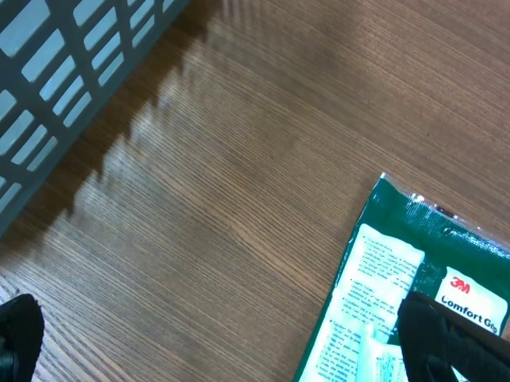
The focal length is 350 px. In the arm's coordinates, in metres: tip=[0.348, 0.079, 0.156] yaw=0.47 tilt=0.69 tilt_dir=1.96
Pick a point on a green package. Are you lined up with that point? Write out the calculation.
Green package: at (417, 249)
Where the gripper would land if it went straight down: (205, 286)
Offset right in the image ≈ 0.163 m
Offset up in the image ≈ 0.028 m
Image right, in the arm's axes = (cos(yaw), sin(yaw)) = (cos(0.47), sin(0.47)) = (0.892, 0.453)
Image up, in the arm's axes = (-sin(yaw), cos(yaw)) = (-0.453, 0.892)
Move = offset right · image right + offset up · image up = 0.163 · (0.892, 0.453) + 0.028 · (-0.453, 0.892) = (0.133, 0.099) m
Goal = tip + move = (0.348, 0.079) + (0.133, 0.099) = (0.481, 0.178) m
Distance to move = √(0.133² + 0.099²) = 0.166 m
Lined up (within 0.02 m)? 0.166 ≥ 0.02, so no
